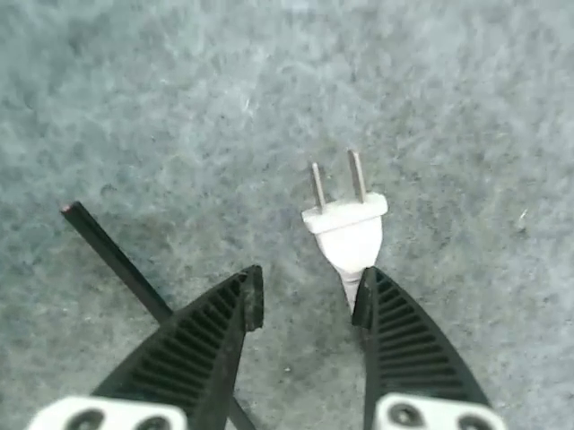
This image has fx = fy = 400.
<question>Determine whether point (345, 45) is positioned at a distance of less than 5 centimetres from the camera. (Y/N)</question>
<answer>N</answer>
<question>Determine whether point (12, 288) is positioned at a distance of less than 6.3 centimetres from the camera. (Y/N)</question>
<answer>N</answer>
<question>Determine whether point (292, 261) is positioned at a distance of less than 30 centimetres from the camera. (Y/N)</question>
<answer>Y</answer>
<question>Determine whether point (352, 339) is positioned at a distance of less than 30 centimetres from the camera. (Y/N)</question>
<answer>Y</answer>
